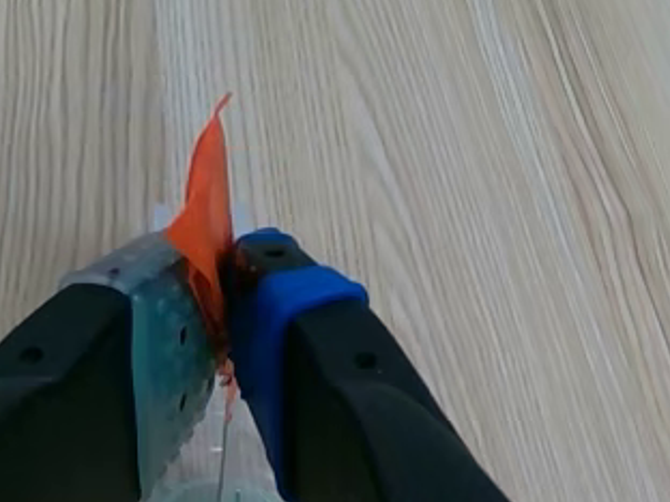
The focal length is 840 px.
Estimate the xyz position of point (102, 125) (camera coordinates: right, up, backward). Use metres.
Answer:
(-0.094, 0.050, -0.334)

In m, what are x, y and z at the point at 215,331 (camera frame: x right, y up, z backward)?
(-0.018, -0.012, -0.129)

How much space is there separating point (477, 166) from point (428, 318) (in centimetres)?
7.2

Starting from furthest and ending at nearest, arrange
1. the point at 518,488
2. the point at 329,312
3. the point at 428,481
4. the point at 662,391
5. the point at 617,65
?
1. the point at 617,65
2. the point at 662,391
3. the point at 518,488
4. the point at 329,312
5. the point at 428,481

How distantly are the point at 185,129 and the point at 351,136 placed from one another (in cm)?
6.7

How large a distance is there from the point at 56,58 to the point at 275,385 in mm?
280

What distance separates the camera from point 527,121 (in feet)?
1.179

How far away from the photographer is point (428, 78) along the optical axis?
14.34 inches

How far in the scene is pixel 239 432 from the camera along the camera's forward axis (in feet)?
0.924

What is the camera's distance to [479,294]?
31.9 centimetres

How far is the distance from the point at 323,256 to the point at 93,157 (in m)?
0.099

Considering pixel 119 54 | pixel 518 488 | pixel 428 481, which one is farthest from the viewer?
pixel 119 54

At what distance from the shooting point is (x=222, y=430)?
28.2cm

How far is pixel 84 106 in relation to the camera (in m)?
0.338

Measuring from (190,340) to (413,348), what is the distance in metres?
0.192

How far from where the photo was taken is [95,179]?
323mm

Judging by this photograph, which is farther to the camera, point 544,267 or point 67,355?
point 544,267

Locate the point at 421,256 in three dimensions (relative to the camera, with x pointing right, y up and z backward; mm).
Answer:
(33, -2, -324)

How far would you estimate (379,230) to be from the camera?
32.7 cm

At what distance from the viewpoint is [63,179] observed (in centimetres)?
32.1

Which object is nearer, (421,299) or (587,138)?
(421,299)

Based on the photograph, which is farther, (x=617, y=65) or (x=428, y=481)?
(x=617, y=65)

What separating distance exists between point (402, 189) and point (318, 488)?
250 millimetres
